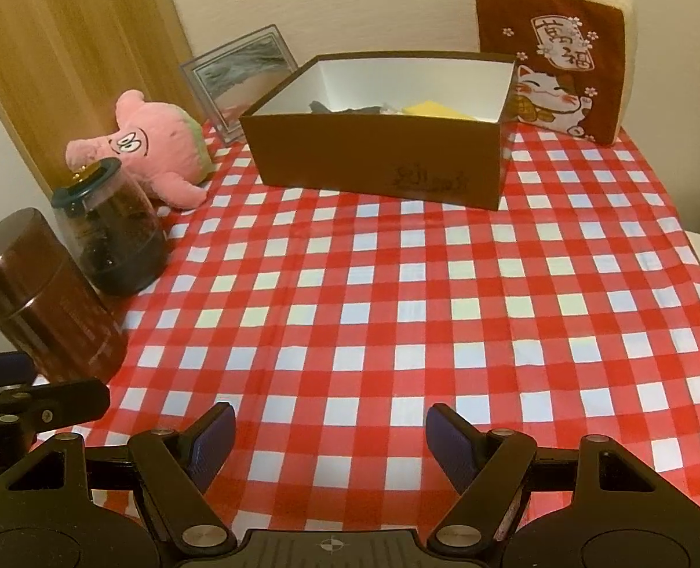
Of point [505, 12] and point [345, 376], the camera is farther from point [505, 12].
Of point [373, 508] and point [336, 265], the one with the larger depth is point [336, 265].
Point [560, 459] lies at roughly 82 mm from the camera.
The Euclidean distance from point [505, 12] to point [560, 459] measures 648 mm.
